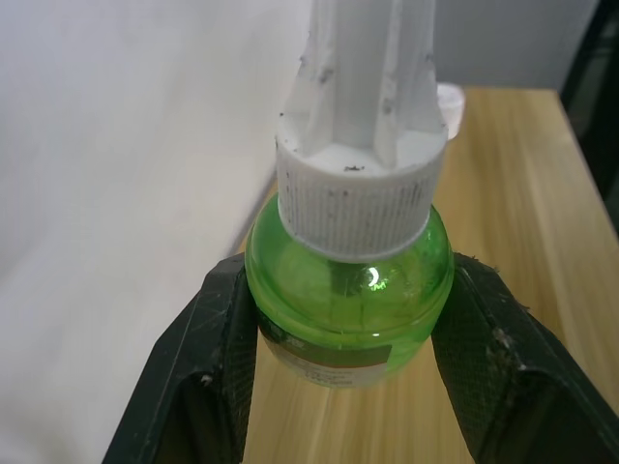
Checking: how far is the point at (x=366, y=436) from my camera right now?
=> 0.214 m.
Checking: how far is the point at (x=469, y=280) from my camera right now?
=> 0.073 m.
Checking: how far is the point at (x=401, y=233) from my camera right now?
=> 0.060 m.
Checking: how far is the point at (x=475, y=239) from my camera right now?
=> 0.311 m.
Checking: how far is the point at (x=475, y=116) from my camera right now?
=> 0.449 m.
